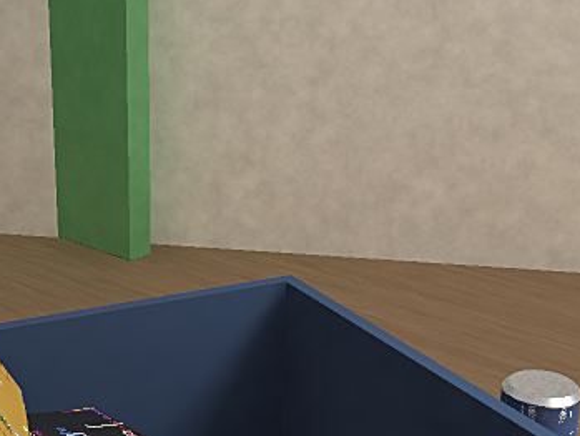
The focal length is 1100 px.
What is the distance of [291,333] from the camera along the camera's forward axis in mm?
812

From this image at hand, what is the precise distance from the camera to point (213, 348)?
0.792 m

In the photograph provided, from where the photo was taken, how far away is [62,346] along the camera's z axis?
72.8 cm

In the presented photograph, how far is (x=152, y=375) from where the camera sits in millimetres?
771
